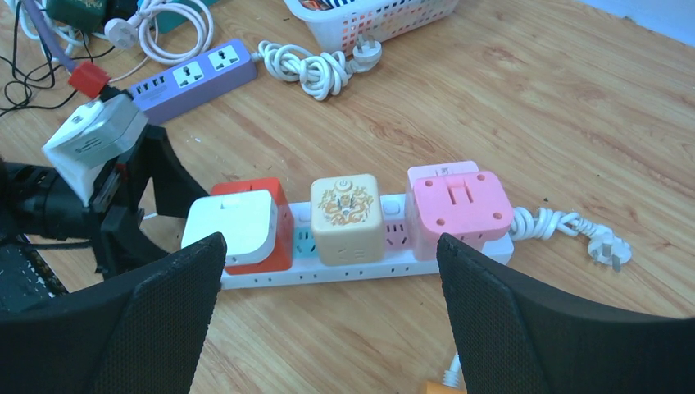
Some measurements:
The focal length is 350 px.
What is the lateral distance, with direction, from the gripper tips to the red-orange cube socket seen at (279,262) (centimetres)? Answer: Roughly 5.0 centimetres to the left.
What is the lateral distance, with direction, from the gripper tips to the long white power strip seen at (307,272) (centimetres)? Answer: Roughly 2.7 centimetres to the left.
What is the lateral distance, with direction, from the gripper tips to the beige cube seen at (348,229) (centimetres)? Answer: Roughly 0.9 centimetres to the right.
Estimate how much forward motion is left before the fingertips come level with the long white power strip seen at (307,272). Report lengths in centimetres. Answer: Approximately 6.7 centimetres.
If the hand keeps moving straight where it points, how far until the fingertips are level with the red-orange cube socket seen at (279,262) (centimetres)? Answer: Looks like 6.8 centimetres.
